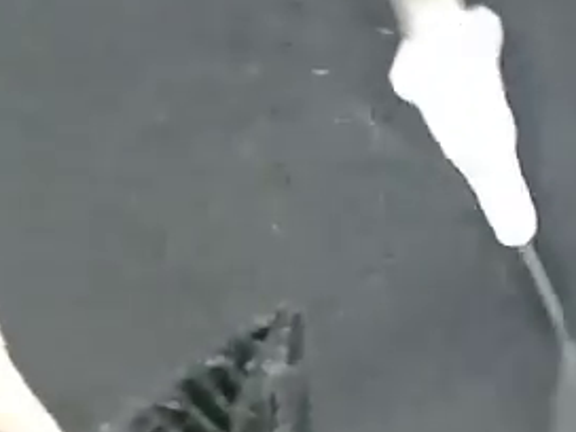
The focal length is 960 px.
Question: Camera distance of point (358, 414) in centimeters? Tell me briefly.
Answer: Roughly 20.7 cm from the viewpoint.

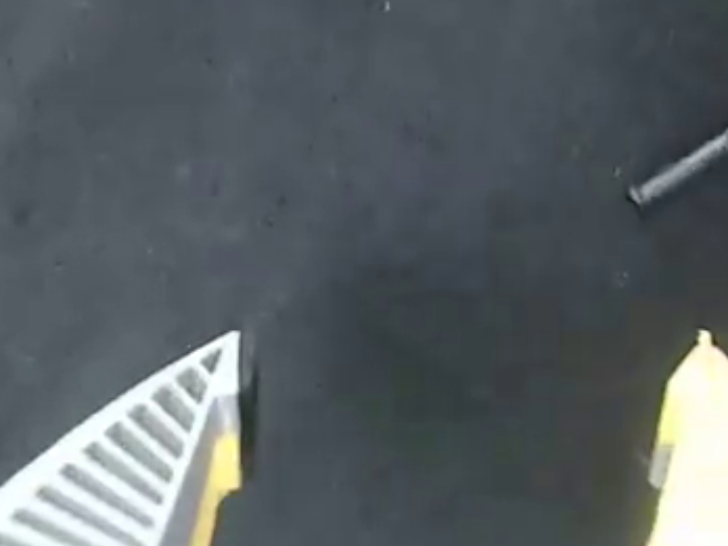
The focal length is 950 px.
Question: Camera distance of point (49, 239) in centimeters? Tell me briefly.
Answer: Roughly 14.8 cm from the viewpoint.

